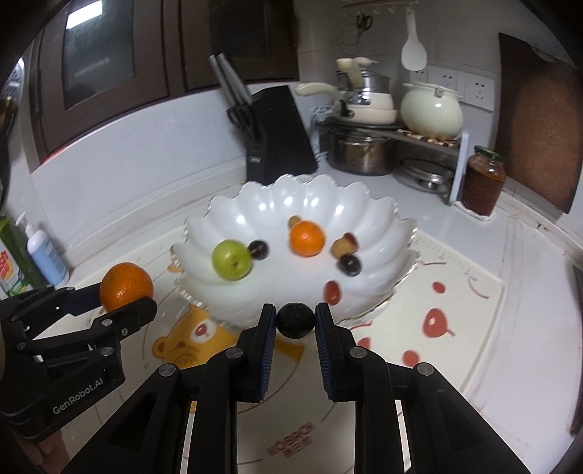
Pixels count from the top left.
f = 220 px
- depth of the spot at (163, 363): 19.2 centimetres
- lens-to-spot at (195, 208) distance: 45.8 centimetres
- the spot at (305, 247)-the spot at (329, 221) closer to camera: the spot at (305, 247)
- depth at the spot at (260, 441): 13.6 centimetres
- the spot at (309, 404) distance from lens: 16.2 centimetres
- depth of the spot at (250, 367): 7.4 centimetres
